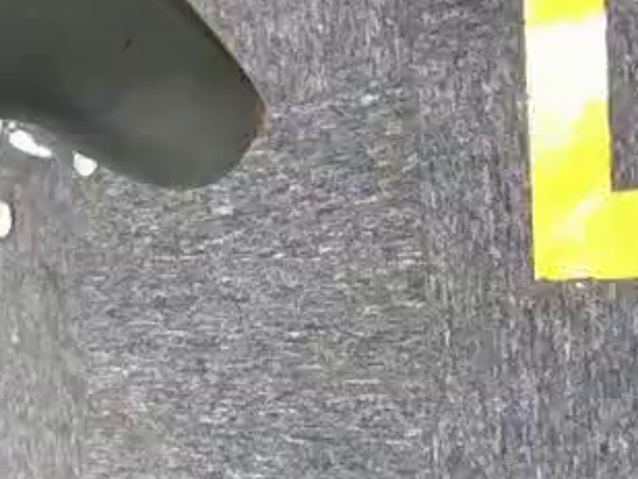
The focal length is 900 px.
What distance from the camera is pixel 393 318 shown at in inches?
29.39

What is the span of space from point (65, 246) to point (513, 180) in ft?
1.77

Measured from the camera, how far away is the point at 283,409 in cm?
81.5

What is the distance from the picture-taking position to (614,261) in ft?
2.09

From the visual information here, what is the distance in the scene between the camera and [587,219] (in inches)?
25.56

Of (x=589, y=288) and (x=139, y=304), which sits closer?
(x=589, y=288)

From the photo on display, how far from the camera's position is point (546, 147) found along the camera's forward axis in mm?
669

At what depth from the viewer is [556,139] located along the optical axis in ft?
2.18

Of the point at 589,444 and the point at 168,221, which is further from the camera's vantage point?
the point at 168,221

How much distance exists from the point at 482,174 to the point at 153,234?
369 millimetres

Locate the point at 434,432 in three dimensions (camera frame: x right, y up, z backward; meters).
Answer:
(0.093, -0.158, -0.721)

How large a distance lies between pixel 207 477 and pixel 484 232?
1.260ft

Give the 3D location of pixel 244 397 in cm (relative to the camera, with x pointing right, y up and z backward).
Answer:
(-7.3, -15.2, -84.6)

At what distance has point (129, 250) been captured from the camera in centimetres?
93.9

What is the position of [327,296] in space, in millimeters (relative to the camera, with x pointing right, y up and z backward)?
(6, -51, -788)

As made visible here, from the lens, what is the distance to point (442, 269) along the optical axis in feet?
2.36

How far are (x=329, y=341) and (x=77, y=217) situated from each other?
1.194ft

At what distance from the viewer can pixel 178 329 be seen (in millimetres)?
898

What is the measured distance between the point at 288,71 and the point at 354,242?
16.8 cm

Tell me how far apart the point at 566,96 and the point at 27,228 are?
0.65m

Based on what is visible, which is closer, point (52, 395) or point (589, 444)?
point (589, 444)
